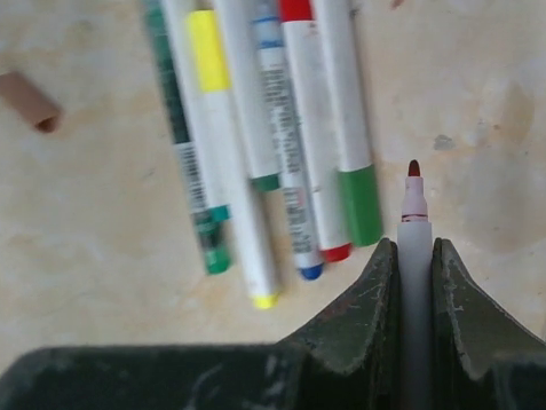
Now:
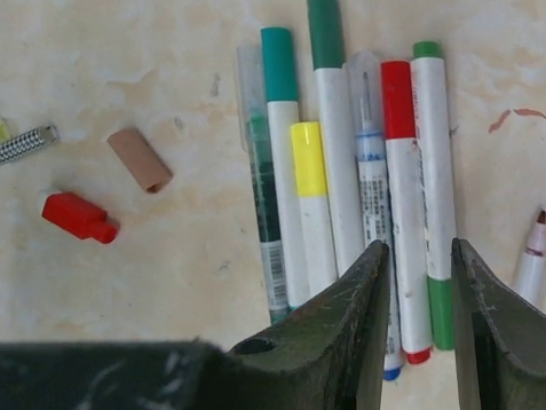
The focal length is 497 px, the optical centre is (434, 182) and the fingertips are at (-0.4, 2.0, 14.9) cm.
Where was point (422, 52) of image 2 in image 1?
out of view
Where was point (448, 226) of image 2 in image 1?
[353, 115]
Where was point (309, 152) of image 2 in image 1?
[208, 44]
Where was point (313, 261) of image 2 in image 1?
[223, 160]
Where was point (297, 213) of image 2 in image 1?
[203, 110]
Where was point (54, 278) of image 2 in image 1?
[1, 196]
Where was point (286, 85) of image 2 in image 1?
out of view
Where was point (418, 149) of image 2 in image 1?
[316, 32]
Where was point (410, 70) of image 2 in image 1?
out of view
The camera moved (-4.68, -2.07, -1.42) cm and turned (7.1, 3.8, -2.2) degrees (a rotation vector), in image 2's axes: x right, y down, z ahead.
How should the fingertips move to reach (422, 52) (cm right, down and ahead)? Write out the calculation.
Match in image 1: out of view, so can't triangulate
Depth ≈ 18.9 cm
Right of the camera = (x − centre x) × depth ÷ focal length = (422 − 434) × 18.9 ÷ 497 = -0.5 cm
Down from the camera = (y − centre y) × depth ÷ focal length = (52 − 182) × 18.9 ÷ 497 = -4.9 cm
From the fingertips = (right, down, depth) − fingertips = (-0.5, -4.9, 18.9) − (-0.4, 2.0, 14.9) = (-0.1, -6.9, 4.0) cm
Would the fingertips close on that exact spot? no
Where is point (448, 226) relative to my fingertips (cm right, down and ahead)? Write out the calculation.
Match in image 1: (353, 115)
Lens distortion: small
Corrected for the turn = (353, 115) rotated by (-7.1, -3.8, 2.2) degrees = (321, 173)
Parallax in x = 321 − 448 = -127 px
Pixels from centre = 321 − 434 = -113 px
Depth = (focal length × move right − pixels from centre × move ahead) ÷ parallax = (497 × (-4.68) − (-113) × (-1.42)) ÷ (-127) = (-2325.96 − 160.46) ÷ (-127) = -2486.42 ÷ (-127) = 19.6 cm
Right of the camera = (x − centre x) × depth ÷ focal length = (448 − 434) × 19.6 ÷ 497 = 0.6 cm
Down from the camera = (y − centre y) × depth ÷ focal length = (226 − 182) × 19.6 ÷ 497 = 1.7 cm
From the fingertips = (right, down, depth) − fingertips = (0.6, 1.7, 19.6) − (-0.4, 2.0, 14.9) = (1.0, -0.3, 4.7) cm
Would the fingertips close on that exact spot? no
